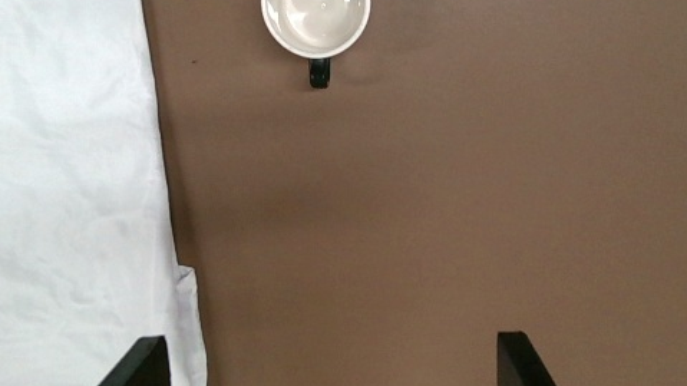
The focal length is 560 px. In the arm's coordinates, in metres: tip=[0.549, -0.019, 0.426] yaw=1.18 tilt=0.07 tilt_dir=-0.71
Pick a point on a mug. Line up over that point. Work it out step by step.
Mug: pixel (316, 3)
Where the gripper would land: (364, 127)
Error right in the picture: about -0.045 m
Error up in the picture: about 0.125 m
Picture right, in the arm's axes = (cos(yaw), sin(yaw)) = (cos(1.18), sin(1.18)) = (0.381, 0.925)
Picture up, in the arm's axes = (-sin(yaw), cos(yaw)) = (-0.925, 0.381)
Move = error right * picture right + error up * picture up = -0.045 * (0.381, 0.925) + 0.125 * (-0.925, 0.381) = (-0.133, 0.006) m
Target = tip + move = (0.549, -0.019) + (-0.133, 0.006) = (0.416, -0.013) m
Distance to move = sqrt((-0.133)^2 + 0.006^2) = 0.133 m
Lined up to begin with (within 0.02 m)? 0.133 >= 0.02, so no
